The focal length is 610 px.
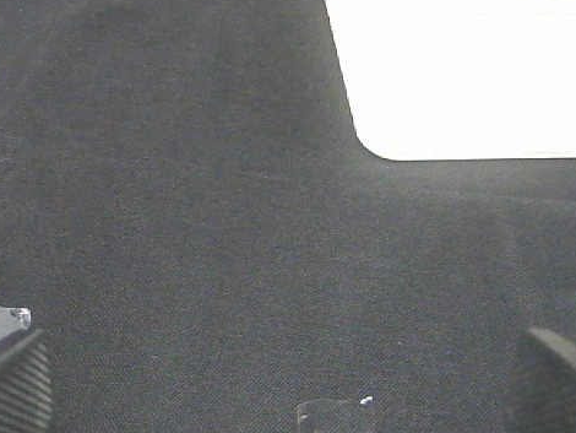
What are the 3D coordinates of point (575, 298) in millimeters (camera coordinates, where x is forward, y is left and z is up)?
(425, -197, -56)

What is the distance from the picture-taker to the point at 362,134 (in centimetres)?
49.9

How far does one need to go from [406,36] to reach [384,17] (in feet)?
0.06

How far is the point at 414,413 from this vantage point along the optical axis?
0.36m

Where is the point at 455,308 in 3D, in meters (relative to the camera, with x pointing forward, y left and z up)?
(0.413, -0.112, -0.062)

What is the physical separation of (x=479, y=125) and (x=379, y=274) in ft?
0.47

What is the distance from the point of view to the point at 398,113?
455 mm

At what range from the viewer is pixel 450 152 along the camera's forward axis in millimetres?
493

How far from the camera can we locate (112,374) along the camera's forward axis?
363 mm

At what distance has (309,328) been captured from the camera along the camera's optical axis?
1.293 feet

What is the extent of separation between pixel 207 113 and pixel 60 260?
17.6 cm

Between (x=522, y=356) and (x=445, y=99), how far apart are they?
351 mm

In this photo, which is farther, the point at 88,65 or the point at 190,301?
the point at 88,65

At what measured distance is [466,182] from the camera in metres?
0.49

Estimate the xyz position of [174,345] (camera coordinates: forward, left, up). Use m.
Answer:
(0.379, 0.070, -0.080)

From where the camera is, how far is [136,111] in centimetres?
50.4

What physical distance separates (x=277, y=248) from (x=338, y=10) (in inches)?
9.57

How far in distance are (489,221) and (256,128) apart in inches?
7.78

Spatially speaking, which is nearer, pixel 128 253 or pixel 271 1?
pixel 128 253

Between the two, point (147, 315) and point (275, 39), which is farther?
point (275, 39)

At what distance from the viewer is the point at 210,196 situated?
0.46 meters
